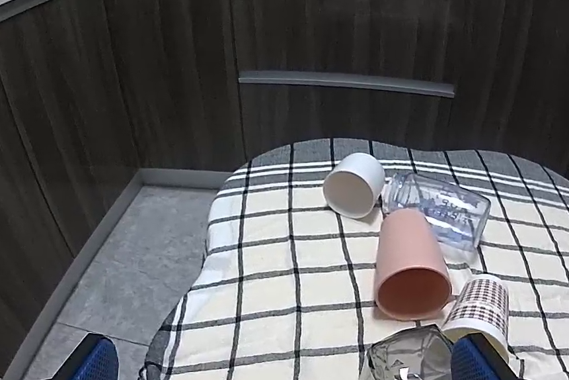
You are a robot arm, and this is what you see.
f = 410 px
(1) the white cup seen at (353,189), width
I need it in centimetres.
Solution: I'd say 7 cm.
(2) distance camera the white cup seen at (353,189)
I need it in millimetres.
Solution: I'd say 495 mm.
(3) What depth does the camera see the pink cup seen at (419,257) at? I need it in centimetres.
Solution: Depth: 36 cm.
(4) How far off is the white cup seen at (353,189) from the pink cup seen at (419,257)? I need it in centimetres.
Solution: Roughly 16 cm.
